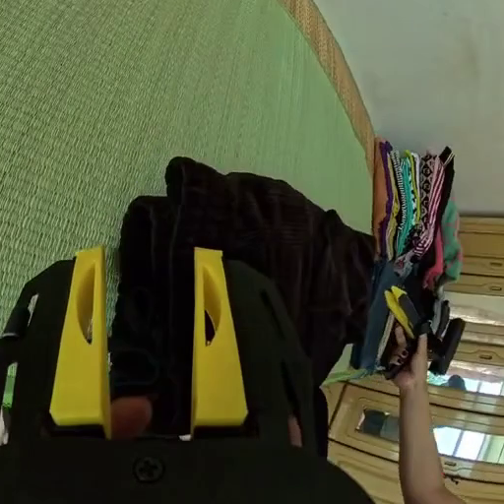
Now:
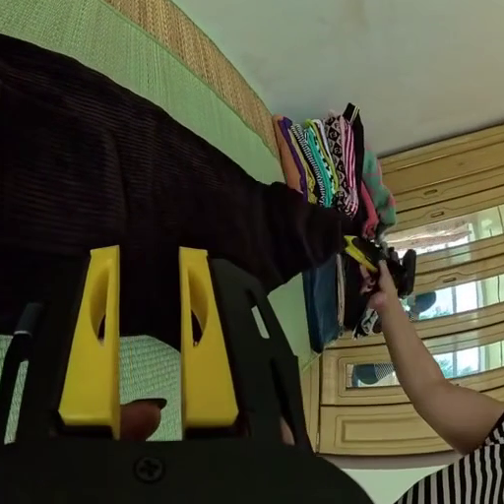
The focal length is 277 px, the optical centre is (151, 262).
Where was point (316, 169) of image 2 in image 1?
[403, 198]
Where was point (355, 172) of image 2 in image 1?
[437, 213]
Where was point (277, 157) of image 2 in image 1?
[371, 174]
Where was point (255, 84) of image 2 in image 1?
[368, 102]
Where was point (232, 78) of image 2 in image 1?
[351, 88]
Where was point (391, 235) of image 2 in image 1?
[449, 293]
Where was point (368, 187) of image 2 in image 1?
[443, 235]
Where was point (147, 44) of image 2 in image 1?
[294, 32]
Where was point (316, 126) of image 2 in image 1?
[413, 159]
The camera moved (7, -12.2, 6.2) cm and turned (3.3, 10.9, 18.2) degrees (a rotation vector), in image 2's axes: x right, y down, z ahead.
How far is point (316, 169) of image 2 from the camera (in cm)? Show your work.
In image 1: (403, 198)
Lens distortion: too large to triangulate
Estimated depth ≈ 98.9 cm
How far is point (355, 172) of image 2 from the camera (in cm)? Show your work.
In image 1: (437, 213)
Lens distortion: too large to triangulate
Estimated depth ≈ 91.1 cm
